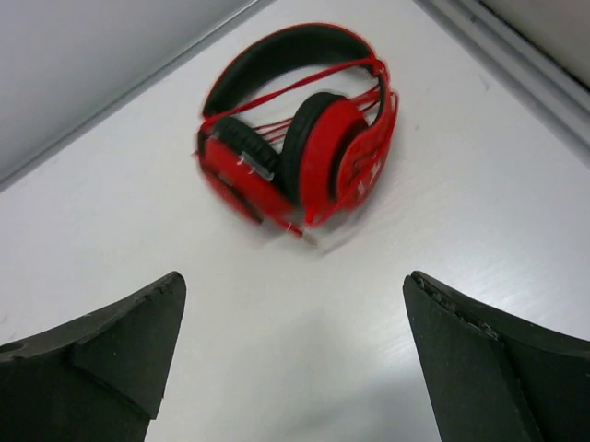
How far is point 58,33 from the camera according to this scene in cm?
42.0

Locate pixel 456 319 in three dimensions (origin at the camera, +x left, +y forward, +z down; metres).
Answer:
(-0.044, 0.101, 0.027)

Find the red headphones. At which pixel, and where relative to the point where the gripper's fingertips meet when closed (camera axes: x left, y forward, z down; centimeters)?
(340, 157), offset (-2.8, 8.4, -6.5)

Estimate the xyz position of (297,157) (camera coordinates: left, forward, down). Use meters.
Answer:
(0.001, 0.232, -0.043)

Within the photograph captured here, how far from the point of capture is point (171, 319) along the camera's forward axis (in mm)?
129

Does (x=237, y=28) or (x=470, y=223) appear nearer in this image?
(x=470, y=223)

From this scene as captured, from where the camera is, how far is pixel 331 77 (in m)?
0.350

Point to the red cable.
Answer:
[277,93]

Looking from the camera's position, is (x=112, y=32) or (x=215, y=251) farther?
(x=112, y=32)

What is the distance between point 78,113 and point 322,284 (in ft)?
1.452

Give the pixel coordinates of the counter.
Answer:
[138,212]

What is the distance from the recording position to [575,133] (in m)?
0.261

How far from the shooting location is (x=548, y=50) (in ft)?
1.009

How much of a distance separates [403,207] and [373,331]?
0.096m

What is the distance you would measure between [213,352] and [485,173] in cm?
25.4

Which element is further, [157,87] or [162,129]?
[157,87]

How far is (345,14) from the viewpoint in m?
0.373

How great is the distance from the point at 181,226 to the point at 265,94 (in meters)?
0.159

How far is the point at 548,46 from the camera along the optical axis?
1.017 feet

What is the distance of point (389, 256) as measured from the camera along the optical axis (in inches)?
10.73
